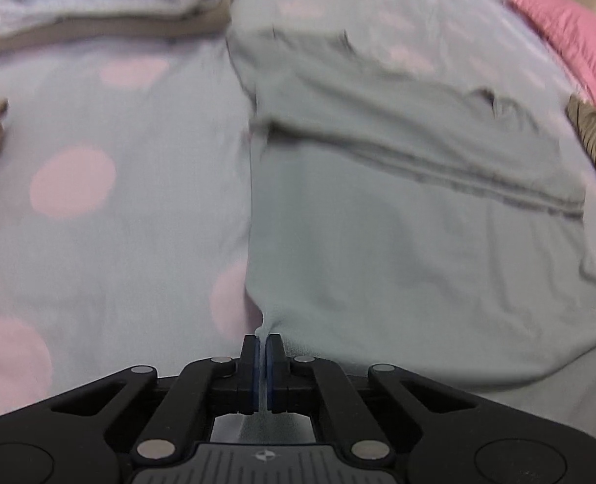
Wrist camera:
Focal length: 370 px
The estimated depth of the point at <74, 458> from the camera is 4.7 cm.
The estimated depth of the point at <557, 183> from the camera is 37.3 cm.
The estimated depth of the point at <428, 25> from the camera is 56.8 cm.
